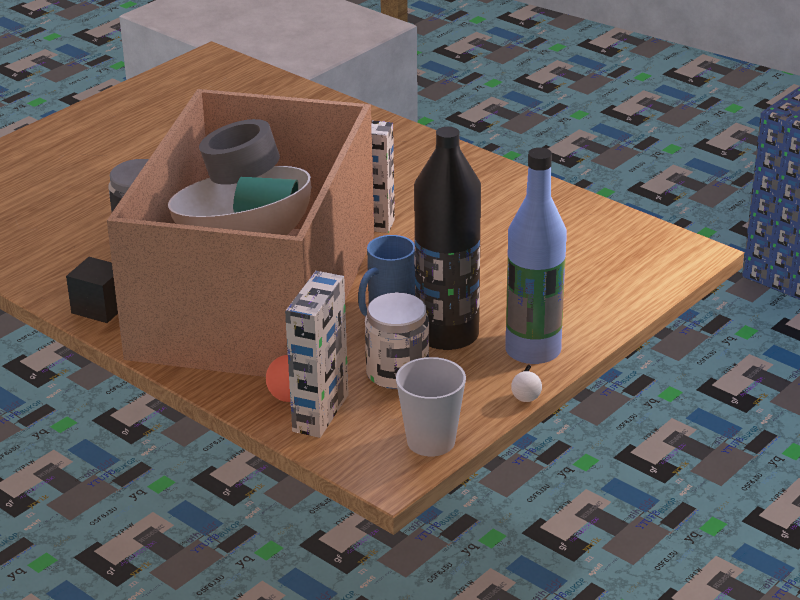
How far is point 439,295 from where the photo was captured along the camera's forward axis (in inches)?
91.97

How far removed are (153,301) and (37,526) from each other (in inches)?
46.45

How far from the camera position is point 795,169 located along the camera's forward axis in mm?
3803

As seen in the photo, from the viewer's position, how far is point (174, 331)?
7.638 feet

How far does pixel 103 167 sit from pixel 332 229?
2.005 ft

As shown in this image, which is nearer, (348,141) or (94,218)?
(348,141)

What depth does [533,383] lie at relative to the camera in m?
2.260

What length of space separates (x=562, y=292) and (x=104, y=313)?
638 millimetres

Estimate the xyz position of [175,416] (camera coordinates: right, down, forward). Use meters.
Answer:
(-0.464, 0.241, 3.626)

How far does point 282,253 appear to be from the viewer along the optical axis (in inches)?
87.44

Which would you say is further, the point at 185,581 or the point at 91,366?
the point at 91,366

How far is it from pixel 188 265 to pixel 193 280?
0.023 metres

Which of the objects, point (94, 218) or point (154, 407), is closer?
point (94, 218)

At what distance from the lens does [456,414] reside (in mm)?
2166

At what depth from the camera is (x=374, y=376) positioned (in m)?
2.306

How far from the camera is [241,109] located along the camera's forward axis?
2553mm

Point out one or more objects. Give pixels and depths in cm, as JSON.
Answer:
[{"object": "jar", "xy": [394, 336], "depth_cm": 225.8}, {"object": "bottle", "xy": [448, 243], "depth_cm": 228.9}]

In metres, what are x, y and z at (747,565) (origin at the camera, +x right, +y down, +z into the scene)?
(0.639, 0.489, 3.227)
